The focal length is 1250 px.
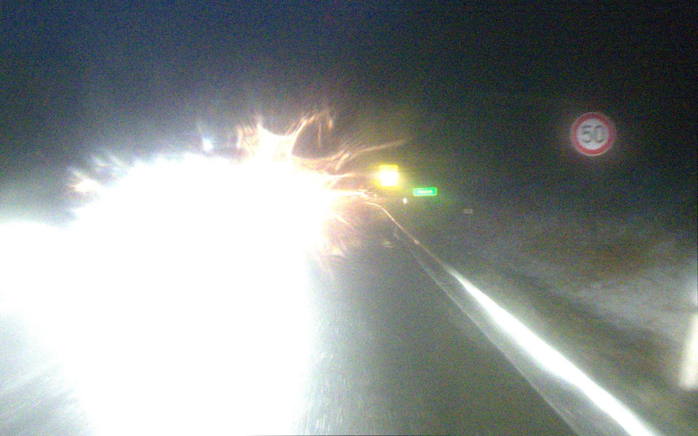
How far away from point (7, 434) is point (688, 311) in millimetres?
4774

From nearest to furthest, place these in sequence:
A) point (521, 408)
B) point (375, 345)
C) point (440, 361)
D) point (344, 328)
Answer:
point (521, 408) → point (440, 361) → point (375, 345) → point (344, 328)

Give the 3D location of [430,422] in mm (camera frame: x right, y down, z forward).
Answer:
(551, 1370, 8210)

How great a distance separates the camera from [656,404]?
317 inches

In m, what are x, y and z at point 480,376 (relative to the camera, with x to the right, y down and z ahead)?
(1.13, 1.37, 10.54)

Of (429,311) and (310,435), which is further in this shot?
(429,311)

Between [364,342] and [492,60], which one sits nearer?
[364,342]

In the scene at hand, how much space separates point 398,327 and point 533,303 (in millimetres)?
2964

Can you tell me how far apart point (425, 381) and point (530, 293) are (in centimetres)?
731

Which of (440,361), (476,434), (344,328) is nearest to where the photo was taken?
(476,434)

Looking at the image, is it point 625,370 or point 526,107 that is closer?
point 625,370

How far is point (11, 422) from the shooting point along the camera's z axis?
8.27 m

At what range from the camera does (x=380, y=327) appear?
14.0 metres

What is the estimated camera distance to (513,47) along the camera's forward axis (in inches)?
671

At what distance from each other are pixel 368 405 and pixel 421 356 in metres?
2.68

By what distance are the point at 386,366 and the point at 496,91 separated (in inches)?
278

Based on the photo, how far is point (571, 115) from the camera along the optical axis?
17.1 metres

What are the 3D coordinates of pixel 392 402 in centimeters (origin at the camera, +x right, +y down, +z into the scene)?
(33, 136, 906)

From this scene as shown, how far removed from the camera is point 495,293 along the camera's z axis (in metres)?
17.6

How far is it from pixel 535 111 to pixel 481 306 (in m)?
2.77

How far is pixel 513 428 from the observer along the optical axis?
26.6 ft

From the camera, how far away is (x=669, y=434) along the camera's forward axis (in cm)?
738

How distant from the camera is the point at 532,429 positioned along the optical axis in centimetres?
810
